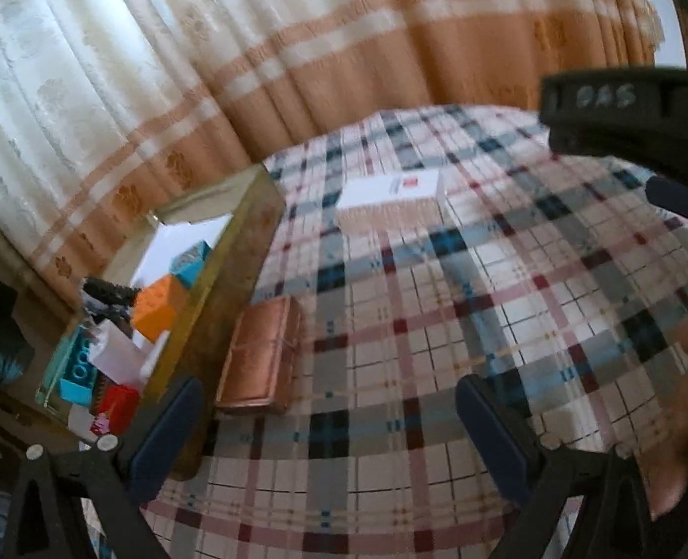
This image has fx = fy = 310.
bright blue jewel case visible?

No.

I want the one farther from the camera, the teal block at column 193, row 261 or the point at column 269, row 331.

The teal block at column 193, row 261.

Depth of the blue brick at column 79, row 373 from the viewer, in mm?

175 millimetres.

